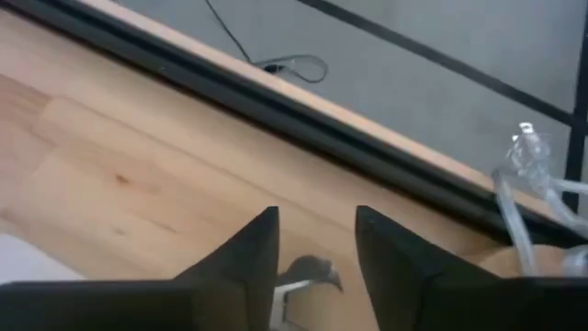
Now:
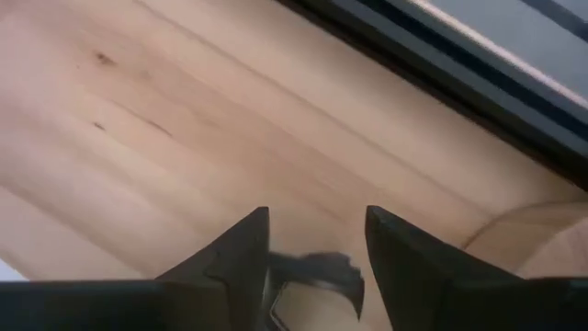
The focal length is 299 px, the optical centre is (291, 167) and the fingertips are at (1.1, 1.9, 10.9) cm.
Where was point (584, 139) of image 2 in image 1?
[477, 204]
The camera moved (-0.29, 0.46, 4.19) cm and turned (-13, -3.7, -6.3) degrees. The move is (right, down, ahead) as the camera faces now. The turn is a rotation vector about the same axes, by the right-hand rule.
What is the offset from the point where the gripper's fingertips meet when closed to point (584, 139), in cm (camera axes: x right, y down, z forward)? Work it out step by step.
In image 1: (477, 204)
Lens distortion: small
With the camera's turn undone = (477, 204) rotated by (13, 3.7, 6.3) degrees = (501, 158)
Shift in x = 501 - 584 = -83 px
Pixels from centre = 501 - 291 = 210 px
Depth = (focal length * move right - pixels from centre * move ahead) / shift = (299 * (-0.29) - 210 * 4.19) / (-83) = (-86.71 - 879.9) / (-83) = -966.61 / (-83) = 11.6 cm
Right of the camera = (x - centre x) * depth / focal length = (584 - 291) * 11.6 / 299 = 11.4 cm
Down from the camera = (y - centre y) * depth / focal length = (139 - 167) * 11.6 / 299 = -1.1 cm
From the fingertips = (right, down, depth) - fingertips = (11.4, -1.1, 11.6) - (1.1, 1.9, 10.9) = (10.3, -3.0, 0.7) cm
Between the fingers? no
